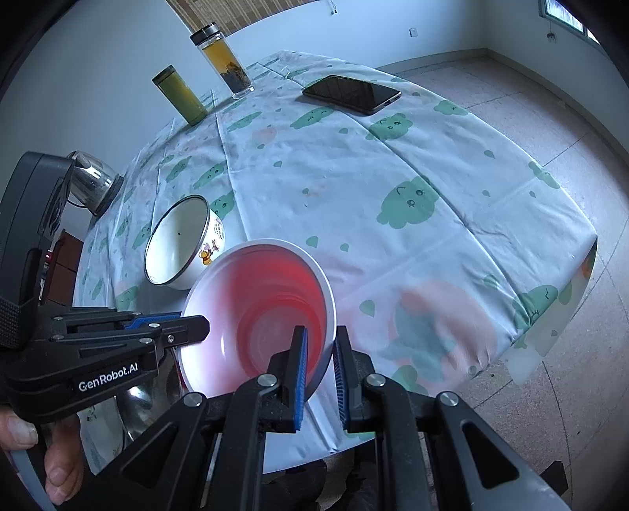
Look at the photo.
which nearer the point at column 240, row 390 or the point at column 242, row 153 = The point at column 240, row 390.
the point at column 216, row 338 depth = 6.4 inches.
the point at column 361, row 148 depth from viewpoint = 9.5 inches.
depth reading for the point at column 208, row 295 = 6.4 inches.
